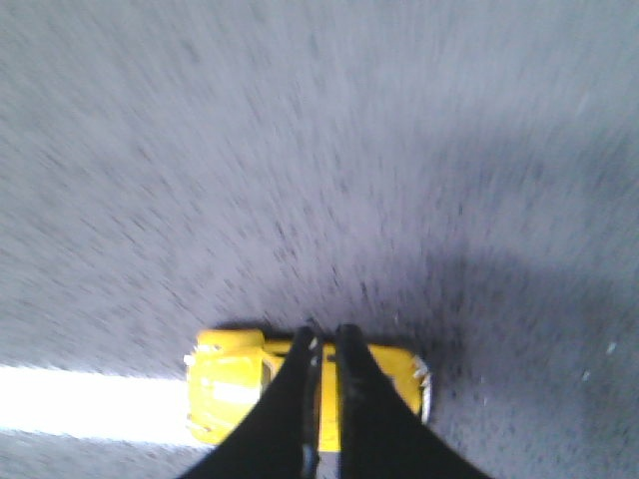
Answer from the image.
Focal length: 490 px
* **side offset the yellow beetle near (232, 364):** left: 0.04 m
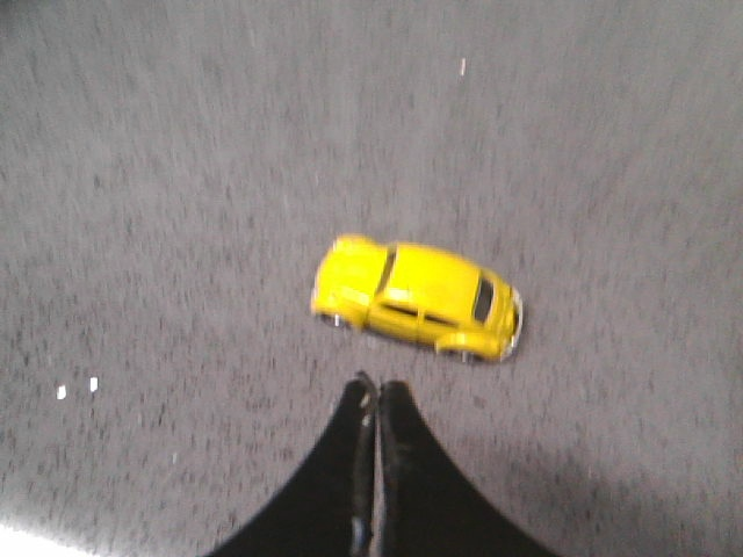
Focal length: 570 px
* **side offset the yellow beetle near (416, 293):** right: 0.02 m
